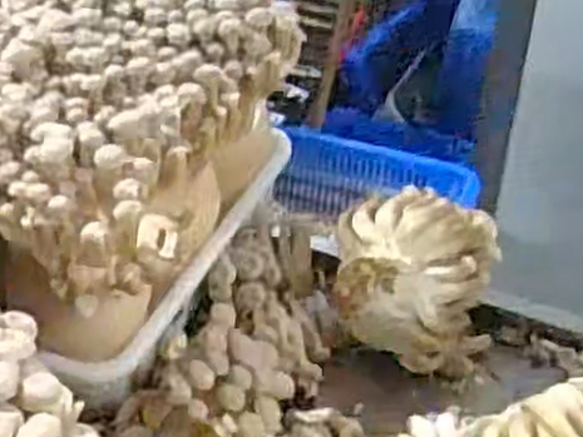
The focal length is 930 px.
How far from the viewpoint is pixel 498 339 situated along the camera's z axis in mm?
1055

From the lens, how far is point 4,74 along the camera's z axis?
0.903 meters

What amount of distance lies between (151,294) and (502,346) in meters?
0.401

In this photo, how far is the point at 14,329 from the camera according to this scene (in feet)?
1.936

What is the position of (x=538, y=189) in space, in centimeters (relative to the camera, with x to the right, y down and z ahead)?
(46.4, -5.6, 182.4)

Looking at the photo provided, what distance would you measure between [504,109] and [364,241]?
3.178 ft

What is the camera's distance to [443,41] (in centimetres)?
283.7

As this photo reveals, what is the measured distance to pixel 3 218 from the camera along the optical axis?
77.0cm

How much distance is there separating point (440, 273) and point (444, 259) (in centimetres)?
1.6

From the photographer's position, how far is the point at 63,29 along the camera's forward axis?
92.8 centimetres

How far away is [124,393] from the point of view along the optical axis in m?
0.888

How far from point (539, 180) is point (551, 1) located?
13.35 inches

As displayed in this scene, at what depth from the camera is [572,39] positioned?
5.557ft

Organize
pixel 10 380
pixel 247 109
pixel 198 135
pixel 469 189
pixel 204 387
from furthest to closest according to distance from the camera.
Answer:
pixel 469 189
pixel 247 109
pixel 198 135
pixel 204 387
pixel 10 380

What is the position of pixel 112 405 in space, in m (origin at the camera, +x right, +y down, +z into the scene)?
(-0.171, 0.178, 0.884)

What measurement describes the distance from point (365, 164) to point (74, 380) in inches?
41.24

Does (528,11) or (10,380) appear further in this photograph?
(528,11)

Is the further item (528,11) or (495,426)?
(528,11)

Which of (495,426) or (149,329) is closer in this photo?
(495,426)

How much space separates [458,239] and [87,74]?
0.393 m

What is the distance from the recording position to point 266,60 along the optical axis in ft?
3.209

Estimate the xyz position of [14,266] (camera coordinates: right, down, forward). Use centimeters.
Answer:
(-26.9, 4.7, 88.5)

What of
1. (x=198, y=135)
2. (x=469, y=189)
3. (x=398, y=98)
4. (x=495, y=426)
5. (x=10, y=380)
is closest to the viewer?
(x=10, y=380)
